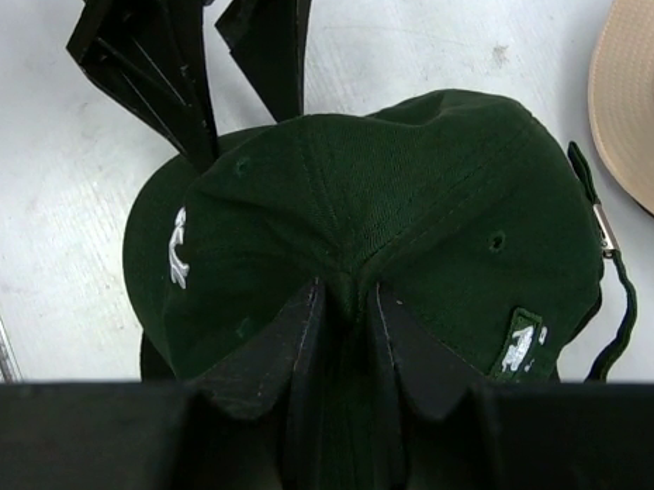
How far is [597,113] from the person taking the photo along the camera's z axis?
38.8 cm

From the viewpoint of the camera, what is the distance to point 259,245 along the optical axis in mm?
166

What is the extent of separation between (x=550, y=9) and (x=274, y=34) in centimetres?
28.3

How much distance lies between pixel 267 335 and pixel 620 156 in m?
0.368

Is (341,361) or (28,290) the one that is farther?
(28,290)

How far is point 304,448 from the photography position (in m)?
0.081

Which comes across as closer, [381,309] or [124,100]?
[381,309]

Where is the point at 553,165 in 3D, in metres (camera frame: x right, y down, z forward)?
(0.074, -0.026, 0.177)

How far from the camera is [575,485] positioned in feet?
0.098

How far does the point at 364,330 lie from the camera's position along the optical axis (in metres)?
0.138

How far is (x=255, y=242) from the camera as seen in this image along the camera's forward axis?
16.8 centimetres

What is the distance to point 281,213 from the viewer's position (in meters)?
0.156

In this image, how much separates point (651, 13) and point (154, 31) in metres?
0.315

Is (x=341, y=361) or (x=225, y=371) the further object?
(x=341, y=361)

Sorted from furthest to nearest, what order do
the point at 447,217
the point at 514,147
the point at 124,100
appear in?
the point at 124,100 → the point at 514,147 → the point at 447,217

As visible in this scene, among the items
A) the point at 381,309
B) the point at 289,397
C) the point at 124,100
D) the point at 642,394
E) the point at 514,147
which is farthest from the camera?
the point at 124,100

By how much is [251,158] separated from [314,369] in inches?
3.52

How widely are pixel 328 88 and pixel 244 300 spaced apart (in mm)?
301

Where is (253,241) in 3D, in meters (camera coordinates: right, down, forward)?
(-0.022, -0.001, 0.168)

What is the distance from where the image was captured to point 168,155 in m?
0.432

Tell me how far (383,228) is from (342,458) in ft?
0.186

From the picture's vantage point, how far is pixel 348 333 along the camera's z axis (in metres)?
0.135

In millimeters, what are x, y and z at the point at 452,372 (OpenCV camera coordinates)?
(19, 19, 83)
